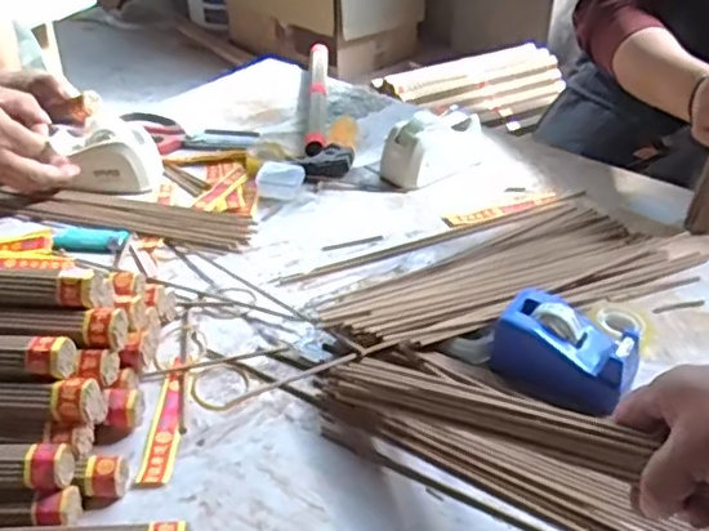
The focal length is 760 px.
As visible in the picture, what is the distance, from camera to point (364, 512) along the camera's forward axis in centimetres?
47.3

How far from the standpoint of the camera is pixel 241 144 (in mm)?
872

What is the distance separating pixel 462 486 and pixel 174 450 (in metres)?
0.192

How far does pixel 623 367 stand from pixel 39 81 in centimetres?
63.7

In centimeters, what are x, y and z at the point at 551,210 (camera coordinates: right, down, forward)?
(19.8, -5.5, 76.5)

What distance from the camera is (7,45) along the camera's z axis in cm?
90.5

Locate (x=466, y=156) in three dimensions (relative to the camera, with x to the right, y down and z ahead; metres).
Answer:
(0.120, -0.117, 0.818)

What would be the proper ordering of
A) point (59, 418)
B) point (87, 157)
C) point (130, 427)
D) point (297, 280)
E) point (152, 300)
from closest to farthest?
point (59, 418)
point (130, 427)
point (152, 300)
point (297, 280)
point (87, 157)

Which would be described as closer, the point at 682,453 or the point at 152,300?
the point at 682,453

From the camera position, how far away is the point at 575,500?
48.0 cm

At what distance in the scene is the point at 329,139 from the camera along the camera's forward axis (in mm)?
872

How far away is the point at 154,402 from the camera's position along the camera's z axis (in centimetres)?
54.6

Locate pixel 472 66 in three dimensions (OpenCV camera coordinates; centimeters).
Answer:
(19.6, -33.1, 126.1)

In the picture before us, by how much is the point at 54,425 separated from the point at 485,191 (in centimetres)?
49.1

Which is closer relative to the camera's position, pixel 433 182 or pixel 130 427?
pixel 130 427

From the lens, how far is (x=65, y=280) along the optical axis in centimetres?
48.9

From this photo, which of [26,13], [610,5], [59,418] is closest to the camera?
[59,418]

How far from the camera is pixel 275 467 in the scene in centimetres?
50.2

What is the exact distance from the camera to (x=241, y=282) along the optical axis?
25.91 inches

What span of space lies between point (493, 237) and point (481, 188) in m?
0.086

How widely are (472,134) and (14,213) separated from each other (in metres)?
0.477

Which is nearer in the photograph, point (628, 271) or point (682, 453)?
point (682, 453)

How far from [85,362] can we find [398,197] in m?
0.389
